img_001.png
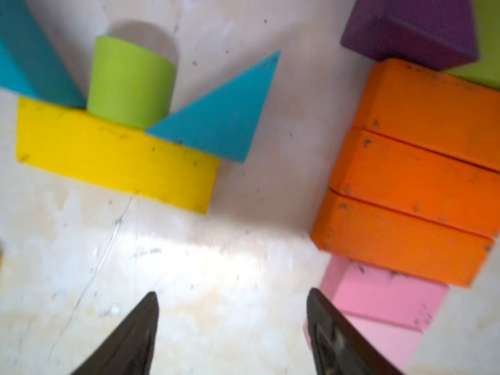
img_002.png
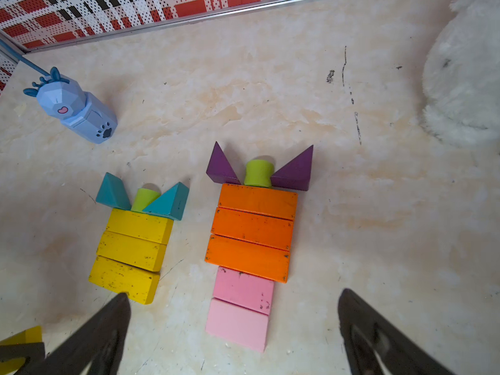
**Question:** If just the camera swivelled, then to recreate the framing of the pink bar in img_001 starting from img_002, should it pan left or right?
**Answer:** left

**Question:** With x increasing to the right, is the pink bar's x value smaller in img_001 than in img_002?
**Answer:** no

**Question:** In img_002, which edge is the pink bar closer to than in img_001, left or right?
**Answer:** left

